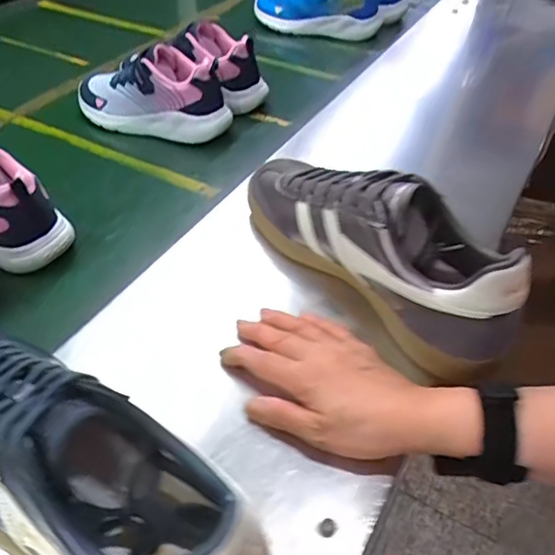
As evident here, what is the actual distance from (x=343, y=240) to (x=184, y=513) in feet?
0.756

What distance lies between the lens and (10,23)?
3.694 feet

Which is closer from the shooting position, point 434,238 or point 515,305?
point 515,305

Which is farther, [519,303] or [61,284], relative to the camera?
[61,284]

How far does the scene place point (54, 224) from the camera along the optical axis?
0.546 metres

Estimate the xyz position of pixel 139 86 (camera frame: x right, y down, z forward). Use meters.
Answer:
(-0.171, -0.237, 0.671)

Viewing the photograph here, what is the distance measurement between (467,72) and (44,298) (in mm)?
1079

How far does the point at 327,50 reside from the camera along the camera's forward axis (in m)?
0.939

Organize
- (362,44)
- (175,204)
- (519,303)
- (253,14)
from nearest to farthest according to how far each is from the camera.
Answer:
(519,303), (175,204), (362,44), (253,14)

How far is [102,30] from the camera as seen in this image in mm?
1007

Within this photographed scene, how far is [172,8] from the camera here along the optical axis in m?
1.651

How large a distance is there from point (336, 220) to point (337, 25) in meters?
0.584

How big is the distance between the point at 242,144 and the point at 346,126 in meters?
0.805

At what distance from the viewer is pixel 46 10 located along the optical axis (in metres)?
1.093

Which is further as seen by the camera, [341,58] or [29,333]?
[341,58]

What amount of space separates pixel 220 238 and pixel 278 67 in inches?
15.73

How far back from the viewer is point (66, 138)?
2.338ft

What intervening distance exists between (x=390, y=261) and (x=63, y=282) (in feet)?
1.093

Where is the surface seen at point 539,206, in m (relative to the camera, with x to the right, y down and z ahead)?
(0.403, -0.110, 0.833)

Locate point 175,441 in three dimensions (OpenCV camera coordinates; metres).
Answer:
(-0.053, 0.086, 0.284)

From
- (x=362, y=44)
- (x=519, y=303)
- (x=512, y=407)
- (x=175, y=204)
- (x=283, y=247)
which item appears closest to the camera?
(x=512, y=407)

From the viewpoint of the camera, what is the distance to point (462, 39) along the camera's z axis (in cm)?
111.4

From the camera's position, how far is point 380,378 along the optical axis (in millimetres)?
360
